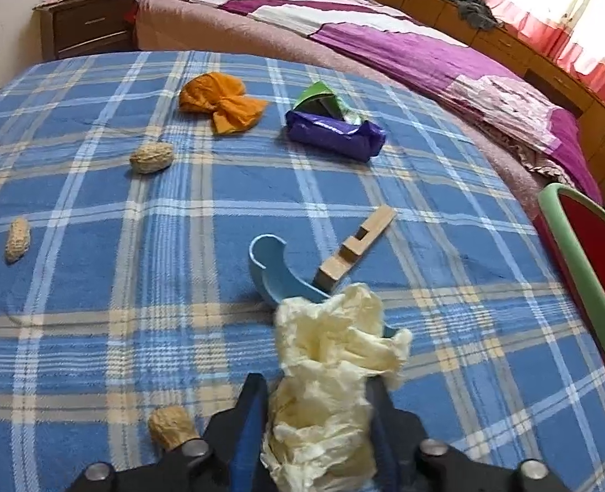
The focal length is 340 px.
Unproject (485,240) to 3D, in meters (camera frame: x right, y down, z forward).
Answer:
(0.140, -0.008, 0.234)

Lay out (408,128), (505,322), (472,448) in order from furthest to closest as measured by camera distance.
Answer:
(408,128) > (505,322) > (472,448)

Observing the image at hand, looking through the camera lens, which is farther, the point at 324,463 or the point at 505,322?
the point at 505,322

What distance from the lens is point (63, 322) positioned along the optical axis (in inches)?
4.70

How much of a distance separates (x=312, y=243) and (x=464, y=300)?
0.321 feet

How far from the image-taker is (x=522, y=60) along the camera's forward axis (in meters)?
2.114

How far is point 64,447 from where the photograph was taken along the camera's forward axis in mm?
87

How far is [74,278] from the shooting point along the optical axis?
0.441ft

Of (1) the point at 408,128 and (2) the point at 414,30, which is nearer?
(1) the point at 408,128

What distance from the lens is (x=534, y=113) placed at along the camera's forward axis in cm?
92.6

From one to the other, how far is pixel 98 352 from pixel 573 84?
127.60 inches

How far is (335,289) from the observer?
6.61 inches

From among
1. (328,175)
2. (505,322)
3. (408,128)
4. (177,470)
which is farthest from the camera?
(408,128)

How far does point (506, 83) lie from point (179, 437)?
5.286 ft

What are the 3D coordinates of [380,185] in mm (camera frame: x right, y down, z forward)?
(56, -45, 241)

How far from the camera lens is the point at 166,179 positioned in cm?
19.0

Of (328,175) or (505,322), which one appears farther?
(328,175)

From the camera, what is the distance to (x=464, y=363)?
0.513 feet

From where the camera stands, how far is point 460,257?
21.1 cm

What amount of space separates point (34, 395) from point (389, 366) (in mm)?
145

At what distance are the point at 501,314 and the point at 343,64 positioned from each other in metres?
0.796

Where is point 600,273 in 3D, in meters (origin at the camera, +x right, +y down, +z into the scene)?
(0.428, 0.020, 0.348)

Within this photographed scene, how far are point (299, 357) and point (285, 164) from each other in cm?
15.0
